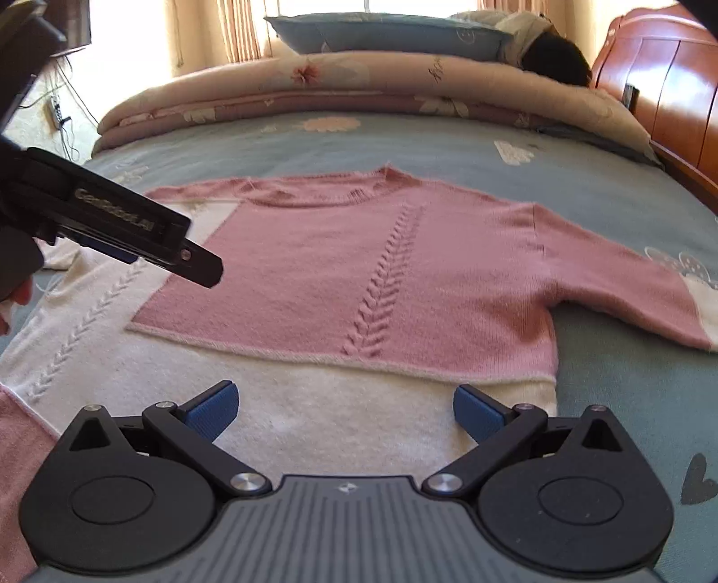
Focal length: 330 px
[INFO] the surface at (503, 209) camera depth: 11.6 in
[INFO] camera range to the surface at (130, 366): 7.2 in
[INFO] which nearer the surface at (420, 493) vs the surface at (115, 277): the surface at (420, 493)
[INFO] estimated depth of the surface at (415, 406): 6.0 in
[INFO] d_depth(the surface at (207, 166), the surface at (473, 347)): 12.4 in
